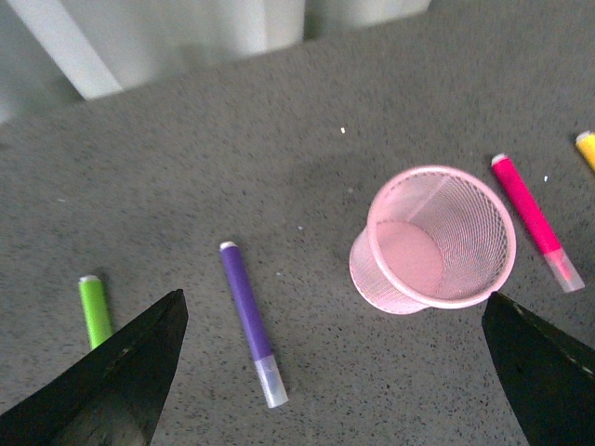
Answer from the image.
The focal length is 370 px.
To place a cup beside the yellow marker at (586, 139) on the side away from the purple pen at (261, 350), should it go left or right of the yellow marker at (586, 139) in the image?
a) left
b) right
b) right
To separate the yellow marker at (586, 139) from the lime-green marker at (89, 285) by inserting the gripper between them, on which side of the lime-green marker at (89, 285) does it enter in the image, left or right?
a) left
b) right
b) right
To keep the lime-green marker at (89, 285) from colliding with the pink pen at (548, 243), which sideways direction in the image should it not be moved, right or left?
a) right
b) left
a) right
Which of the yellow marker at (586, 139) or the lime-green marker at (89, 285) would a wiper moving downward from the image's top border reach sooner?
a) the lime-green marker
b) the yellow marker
b) the yellow marker
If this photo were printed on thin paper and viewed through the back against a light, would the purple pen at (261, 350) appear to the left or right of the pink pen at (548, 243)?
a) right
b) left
a) right
